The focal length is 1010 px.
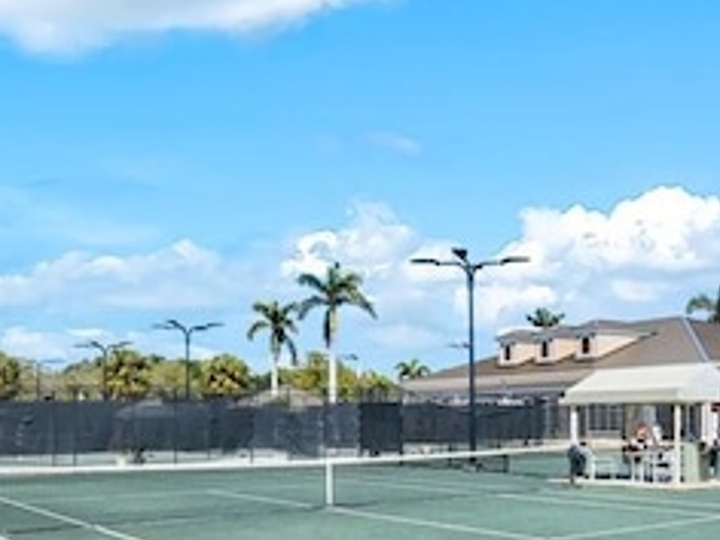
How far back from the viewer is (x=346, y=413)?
47.4 m

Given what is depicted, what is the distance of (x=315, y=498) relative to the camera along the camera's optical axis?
26.9m

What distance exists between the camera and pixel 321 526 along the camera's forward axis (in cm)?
1985

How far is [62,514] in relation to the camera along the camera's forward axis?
23916mm

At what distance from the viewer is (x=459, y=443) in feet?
172

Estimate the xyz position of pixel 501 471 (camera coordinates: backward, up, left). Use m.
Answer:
(-37.77, -7.72, -5.41)

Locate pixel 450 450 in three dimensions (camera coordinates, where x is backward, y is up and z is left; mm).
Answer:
(-50719, -9188, -4595)

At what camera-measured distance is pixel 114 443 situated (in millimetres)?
52250

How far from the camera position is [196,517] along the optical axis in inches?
882

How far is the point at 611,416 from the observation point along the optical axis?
6366 cm

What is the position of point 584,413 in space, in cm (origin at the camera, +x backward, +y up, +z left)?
(-5991, -874, -1369)

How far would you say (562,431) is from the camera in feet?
196
